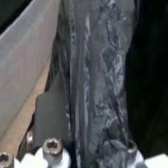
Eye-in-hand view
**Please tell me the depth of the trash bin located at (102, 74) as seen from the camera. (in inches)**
Around 4.0 inches.

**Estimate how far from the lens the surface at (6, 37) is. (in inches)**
Around 21.4 inches.

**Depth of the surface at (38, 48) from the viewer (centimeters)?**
Around 68.1 centimeters.

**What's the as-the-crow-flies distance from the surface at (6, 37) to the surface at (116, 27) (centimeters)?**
Around 48.1 centimeters.

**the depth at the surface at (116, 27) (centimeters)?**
Around 10.7 centimeters.

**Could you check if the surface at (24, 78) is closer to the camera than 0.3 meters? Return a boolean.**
False

